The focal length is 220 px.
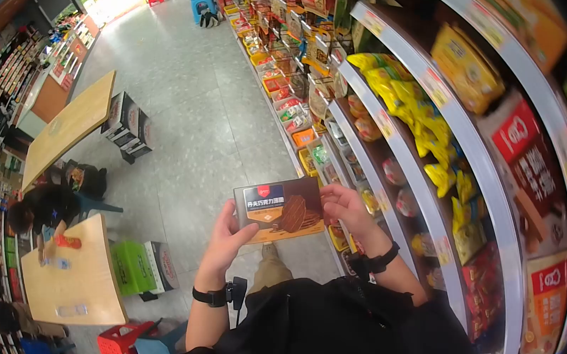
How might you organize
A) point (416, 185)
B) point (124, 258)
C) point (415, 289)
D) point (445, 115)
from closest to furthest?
point (445, 115) < point (415, 289) < point (416, 185) < point (124, 258)

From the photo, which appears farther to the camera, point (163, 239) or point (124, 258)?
point (163, 239)

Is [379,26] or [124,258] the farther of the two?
[124,258]

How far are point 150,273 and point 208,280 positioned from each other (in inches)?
49.39

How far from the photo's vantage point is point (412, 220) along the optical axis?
67.1 cm

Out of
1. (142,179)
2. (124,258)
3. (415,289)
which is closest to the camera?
(415,289)

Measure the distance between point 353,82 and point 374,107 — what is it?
101 millimetres

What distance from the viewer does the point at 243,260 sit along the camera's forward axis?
4.948 ft

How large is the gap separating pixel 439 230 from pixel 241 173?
5.017ft

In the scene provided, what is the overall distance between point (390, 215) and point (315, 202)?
0.384 metres

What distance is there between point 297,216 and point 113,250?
141.0cm

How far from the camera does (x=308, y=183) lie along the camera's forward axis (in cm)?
38.2

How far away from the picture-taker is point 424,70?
0.307 metres

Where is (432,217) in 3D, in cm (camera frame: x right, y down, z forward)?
(35.4, 9.3, 41.9)

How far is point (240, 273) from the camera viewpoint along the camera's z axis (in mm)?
1497

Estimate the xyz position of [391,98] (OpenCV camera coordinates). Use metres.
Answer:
(0.268, -0.196, 0.469)

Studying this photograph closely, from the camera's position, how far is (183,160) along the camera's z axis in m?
1.797

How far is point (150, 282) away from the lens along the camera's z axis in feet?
3.834

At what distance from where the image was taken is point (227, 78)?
2115 mm

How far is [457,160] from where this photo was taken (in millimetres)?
387

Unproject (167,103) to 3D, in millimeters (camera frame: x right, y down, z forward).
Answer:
(-1255, -819, 2027)

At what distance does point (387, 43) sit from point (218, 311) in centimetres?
64.2

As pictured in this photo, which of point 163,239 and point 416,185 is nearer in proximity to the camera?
point 416,185
